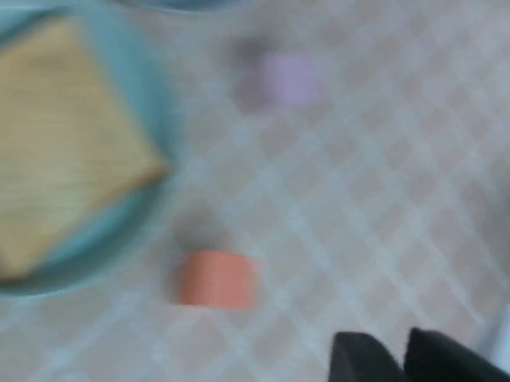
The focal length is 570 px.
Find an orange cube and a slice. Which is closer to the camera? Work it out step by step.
Orange cube: at (216, 271), depth ≈ 35.7 cm
Slice: at (21, 133), depth ≈ 32.3 cm
Comparison: 32.3 < 35.7
Closer to the camera: slice
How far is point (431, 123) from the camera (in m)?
0.515
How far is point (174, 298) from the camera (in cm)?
37.4
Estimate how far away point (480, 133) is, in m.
0.544
